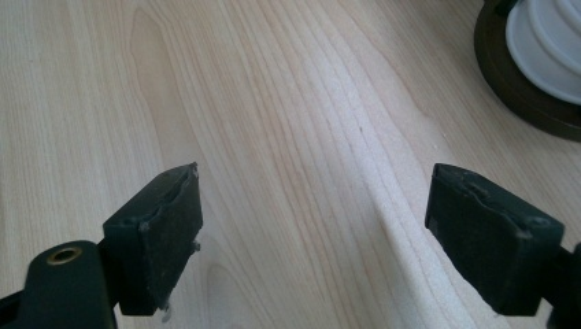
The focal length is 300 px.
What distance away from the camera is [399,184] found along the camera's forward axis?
145 mm

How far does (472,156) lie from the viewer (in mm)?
145

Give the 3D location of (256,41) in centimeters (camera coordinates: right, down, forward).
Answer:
(-2.0, -7.3, 17.8)

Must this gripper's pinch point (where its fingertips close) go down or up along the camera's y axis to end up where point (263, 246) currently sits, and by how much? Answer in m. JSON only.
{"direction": "down", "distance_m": 0.033}

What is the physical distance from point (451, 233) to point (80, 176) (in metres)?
0.185

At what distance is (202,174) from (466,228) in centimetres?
12.4

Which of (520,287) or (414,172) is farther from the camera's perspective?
(414,172)

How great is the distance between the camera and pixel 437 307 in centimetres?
12.9

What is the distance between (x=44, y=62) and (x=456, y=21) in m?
0.257

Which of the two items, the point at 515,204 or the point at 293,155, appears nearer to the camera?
the point at 515,204

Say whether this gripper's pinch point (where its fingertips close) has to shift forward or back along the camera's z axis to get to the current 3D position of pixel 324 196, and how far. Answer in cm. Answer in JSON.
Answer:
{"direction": "forward", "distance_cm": 3.6}

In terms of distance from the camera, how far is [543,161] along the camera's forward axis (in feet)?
0.462

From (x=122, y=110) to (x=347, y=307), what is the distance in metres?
0.163

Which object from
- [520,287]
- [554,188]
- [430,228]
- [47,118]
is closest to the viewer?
[520,287]

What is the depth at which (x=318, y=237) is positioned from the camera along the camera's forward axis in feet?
0.468

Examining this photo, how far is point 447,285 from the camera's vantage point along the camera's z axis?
131 mm

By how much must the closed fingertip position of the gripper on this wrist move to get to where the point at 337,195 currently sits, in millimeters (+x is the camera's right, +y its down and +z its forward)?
(15, 9, 35)

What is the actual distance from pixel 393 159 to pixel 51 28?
0.781 feet

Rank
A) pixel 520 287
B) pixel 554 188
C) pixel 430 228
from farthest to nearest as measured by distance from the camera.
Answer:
pixel 554 188
pixel 430 228
pixel 520 287

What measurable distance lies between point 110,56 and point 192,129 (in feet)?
0.262

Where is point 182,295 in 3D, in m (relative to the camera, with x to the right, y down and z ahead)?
(-0.051, 0.063, 0.142)

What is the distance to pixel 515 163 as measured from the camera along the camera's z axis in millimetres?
142

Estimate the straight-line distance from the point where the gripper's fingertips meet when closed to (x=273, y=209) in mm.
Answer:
44

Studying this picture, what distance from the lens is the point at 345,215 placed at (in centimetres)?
14.4

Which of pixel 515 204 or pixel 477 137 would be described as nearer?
pixel 515 204

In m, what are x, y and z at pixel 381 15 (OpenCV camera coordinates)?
(0.054, -0.087, 0.174)

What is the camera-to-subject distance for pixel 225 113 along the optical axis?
16.7 cm
